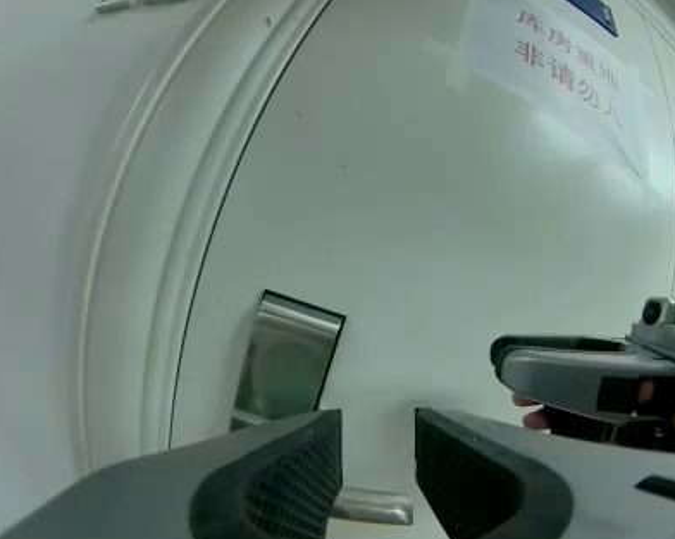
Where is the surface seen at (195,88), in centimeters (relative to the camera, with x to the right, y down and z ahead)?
(-13.4, -16.5, 20.6)

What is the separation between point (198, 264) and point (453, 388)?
0.251m

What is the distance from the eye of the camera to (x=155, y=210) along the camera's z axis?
0.206 meters

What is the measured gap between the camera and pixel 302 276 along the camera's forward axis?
0.705 ft

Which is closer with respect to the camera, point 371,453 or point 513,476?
point 513,476

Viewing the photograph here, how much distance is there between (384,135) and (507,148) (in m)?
0.121

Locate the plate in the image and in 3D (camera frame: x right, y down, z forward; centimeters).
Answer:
(286, 360), at (-4.2, 7.3, 20.4)

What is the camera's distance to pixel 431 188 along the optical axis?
0.697 feet

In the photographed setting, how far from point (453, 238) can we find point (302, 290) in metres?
0.136

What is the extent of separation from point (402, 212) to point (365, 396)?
0.533 ft

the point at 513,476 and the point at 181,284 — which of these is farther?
the point at 181,284

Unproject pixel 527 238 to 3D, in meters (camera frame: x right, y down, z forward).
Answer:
(0.177, -0.032, 0.206)

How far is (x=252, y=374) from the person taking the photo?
0.204 meters

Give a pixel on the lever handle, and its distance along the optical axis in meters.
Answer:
(374, 507), 0.144 meters

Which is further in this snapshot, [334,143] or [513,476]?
[334,143]

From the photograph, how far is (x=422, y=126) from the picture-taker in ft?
0.705

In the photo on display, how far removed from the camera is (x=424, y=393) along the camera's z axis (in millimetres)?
206

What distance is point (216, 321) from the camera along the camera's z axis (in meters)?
0.216

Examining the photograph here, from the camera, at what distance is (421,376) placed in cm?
20.7
